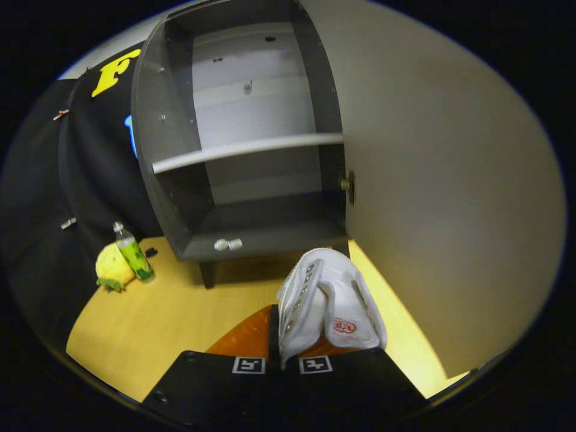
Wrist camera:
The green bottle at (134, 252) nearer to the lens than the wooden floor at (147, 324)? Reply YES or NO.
NO
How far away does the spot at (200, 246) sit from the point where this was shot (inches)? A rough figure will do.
~15in
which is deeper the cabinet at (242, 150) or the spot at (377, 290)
The spot at (377, 290)
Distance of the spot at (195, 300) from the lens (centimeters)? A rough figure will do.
~37cm
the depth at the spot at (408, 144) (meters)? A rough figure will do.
~0.15m
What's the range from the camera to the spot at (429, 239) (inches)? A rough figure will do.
~5in
